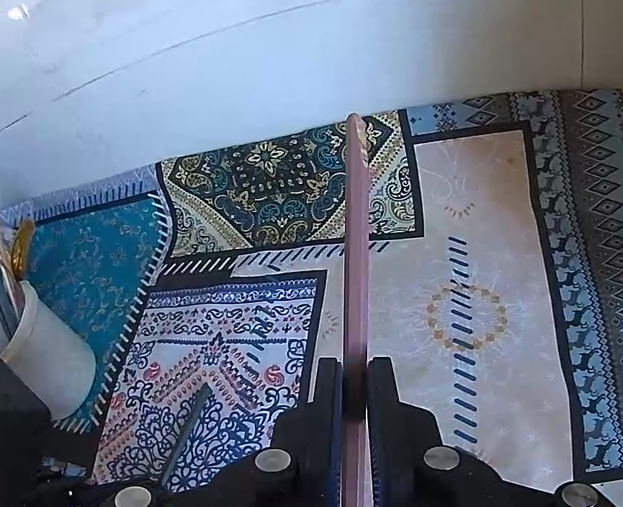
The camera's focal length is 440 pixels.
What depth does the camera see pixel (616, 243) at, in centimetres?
26.2
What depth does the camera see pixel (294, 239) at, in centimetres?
38.4
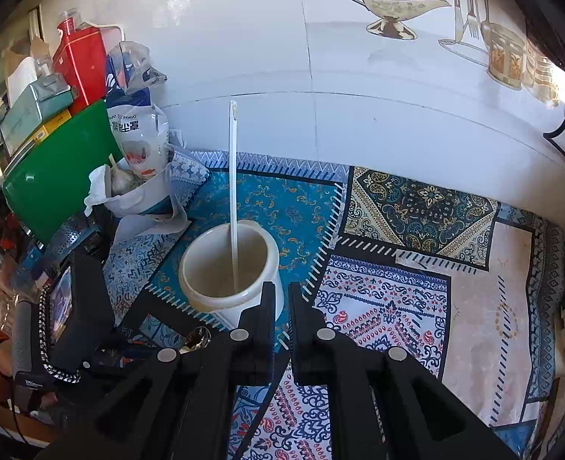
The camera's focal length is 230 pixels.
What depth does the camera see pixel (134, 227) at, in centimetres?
30.4
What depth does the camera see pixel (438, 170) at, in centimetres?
25.6
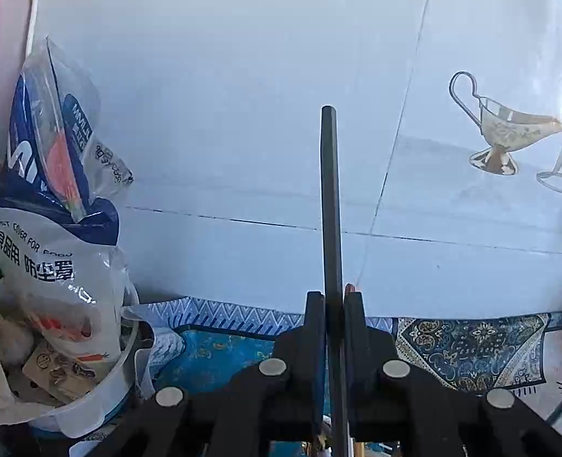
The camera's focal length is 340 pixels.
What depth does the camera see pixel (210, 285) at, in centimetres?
34.3
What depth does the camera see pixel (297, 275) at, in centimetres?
32.7
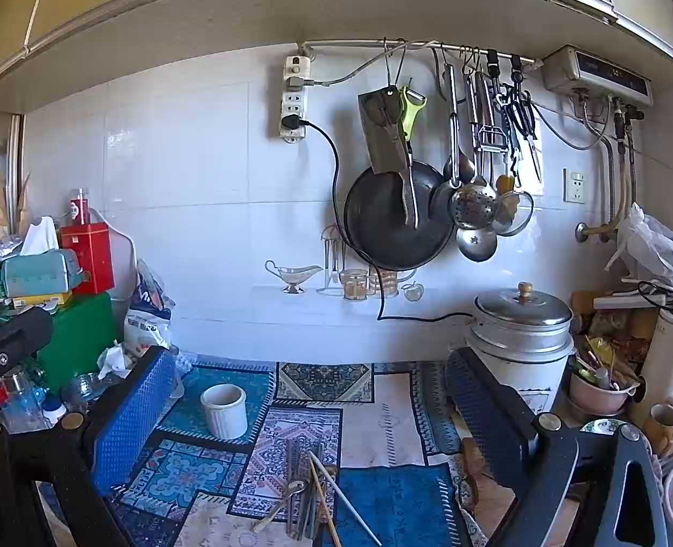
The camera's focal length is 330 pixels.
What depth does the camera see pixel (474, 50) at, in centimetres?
57.0
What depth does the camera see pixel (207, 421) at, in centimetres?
61.3
